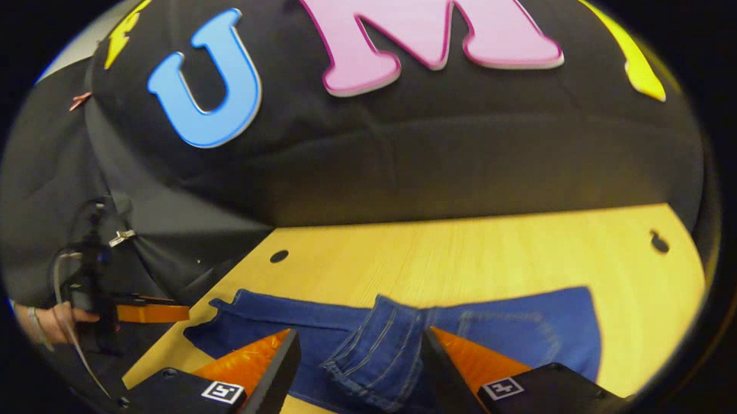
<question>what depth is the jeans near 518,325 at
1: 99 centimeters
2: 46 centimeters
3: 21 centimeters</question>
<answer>3</answer>
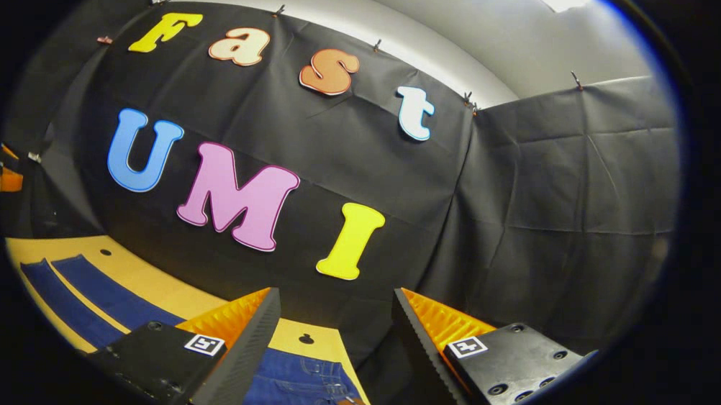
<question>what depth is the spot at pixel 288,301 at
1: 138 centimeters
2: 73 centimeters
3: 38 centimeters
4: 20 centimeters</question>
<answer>2</answer>
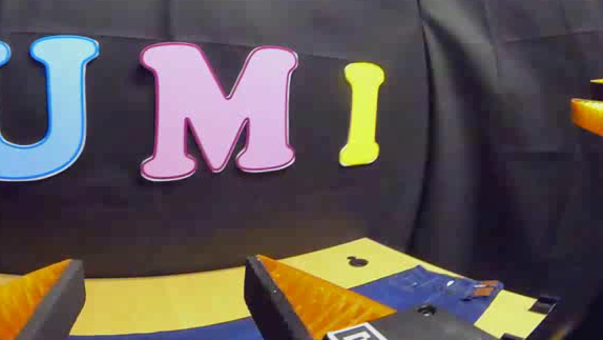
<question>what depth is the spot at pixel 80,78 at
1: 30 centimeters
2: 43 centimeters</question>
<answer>2</answer>
